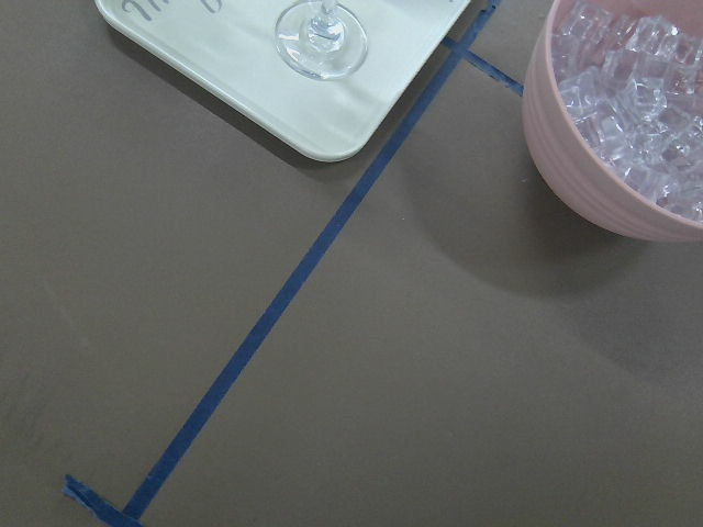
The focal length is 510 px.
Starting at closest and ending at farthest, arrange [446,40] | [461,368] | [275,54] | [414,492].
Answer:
1. [414,492]
2. [461,368]
3. [275,54]
4. [446,40]

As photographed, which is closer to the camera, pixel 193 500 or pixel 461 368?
pixel 193 500

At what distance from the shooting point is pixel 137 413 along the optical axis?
0.970 ft

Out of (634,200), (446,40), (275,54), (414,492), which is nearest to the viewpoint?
(634,200)

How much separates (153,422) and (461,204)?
24.9cm

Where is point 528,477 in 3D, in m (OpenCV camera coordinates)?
(0.112, 0.134, 0.325)

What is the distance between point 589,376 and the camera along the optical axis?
0.351 meters

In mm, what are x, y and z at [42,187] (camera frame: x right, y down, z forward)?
(-195, -50, 321)

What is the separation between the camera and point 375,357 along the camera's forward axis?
1.077ft

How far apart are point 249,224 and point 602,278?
25.6 centimetres

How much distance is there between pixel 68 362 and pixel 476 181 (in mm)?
294

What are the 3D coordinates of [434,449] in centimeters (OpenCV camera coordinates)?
(5.1, 11.4, 31.9)

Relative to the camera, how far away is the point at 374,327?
334 mm

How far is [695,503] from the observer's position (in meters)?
0.339

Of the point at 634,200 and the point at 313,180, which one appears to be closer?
the point at 634,200

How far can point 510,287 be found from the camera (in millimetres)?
359

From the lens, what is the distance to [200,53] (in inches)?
14.38

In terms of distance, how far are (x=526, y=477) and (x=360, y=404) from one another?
0.116 meters

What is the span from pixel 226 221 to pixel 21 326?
134mm

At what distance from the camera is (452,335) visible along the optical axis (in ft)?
1.121

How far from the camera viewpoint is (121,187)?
0.330 m

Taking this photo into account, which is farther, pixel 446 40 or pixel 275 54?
pixel 446 40

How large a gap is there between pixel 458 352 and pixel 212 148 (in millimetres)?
216
